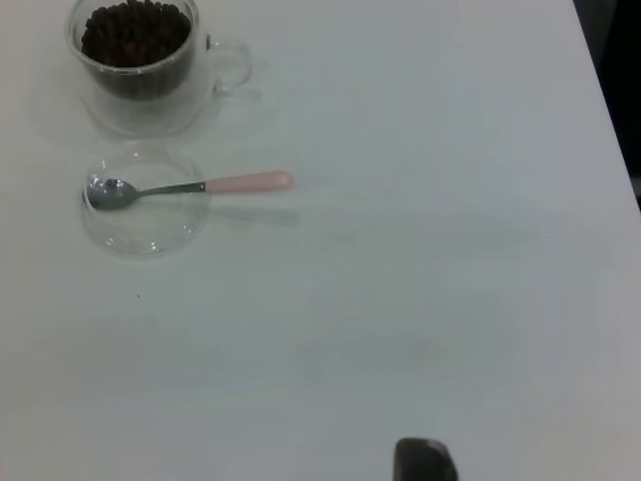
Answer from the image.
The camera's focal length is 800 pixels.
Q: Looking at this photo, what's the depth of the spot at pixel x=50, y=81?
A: about 60.0 cm
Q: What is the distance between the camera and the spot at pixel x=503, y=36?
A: about 63.7 cm
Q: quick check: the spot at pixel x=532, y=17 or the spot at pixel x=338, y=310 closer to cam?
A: the spot at pixel x=338, y=310
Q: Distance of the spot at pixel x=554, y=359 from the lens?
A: about 49.9 cm
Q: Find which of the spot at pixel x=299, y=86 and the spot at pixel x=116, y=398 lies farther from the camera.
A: the spot at pixel x=299, y=86
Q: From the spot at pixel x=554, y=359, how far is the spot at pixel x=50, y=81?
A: about 40.8 cm
